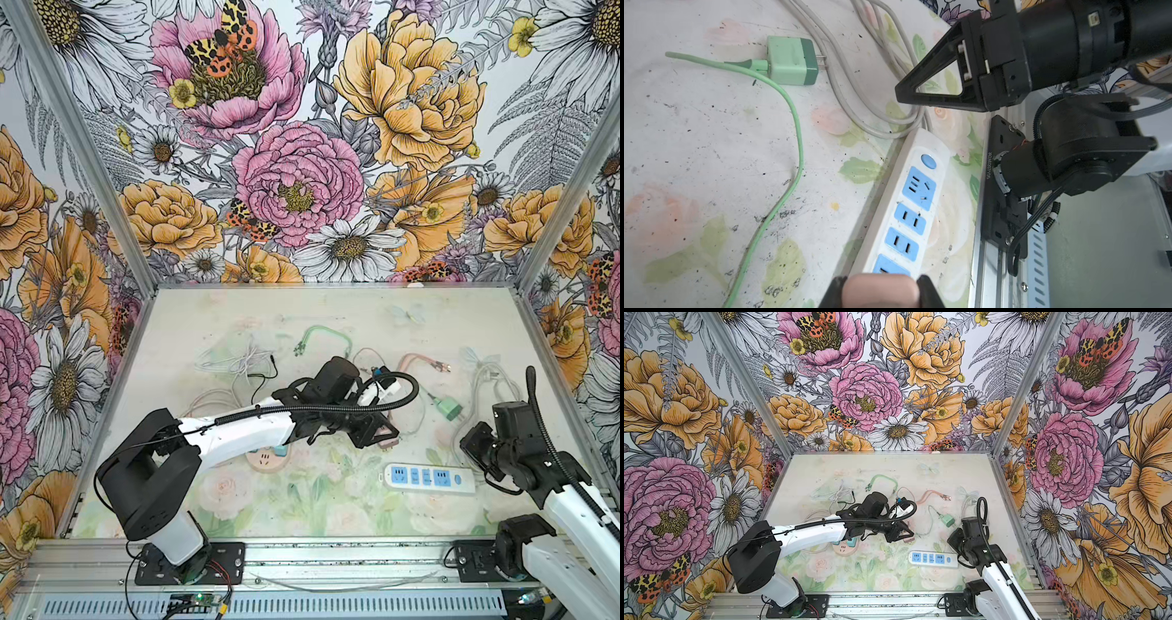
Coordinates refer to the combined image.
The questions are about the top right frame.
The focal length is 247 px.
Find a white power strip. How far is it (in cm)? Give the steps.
Position in the image: (904, 221)
Edges: (881, 199), (933, 220)
Apparent span = √((933 - 881)² + (220 - 199)²) = 56 px
Real span ≈ 5.5 cm
Distance = focal length · real span / apparent span = 247 · 5.5 / 56 = 24.3 cm
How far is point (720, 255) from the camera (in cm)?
18.2
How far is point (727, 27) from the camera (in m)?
0.254
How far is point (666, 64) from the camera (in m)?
0.214
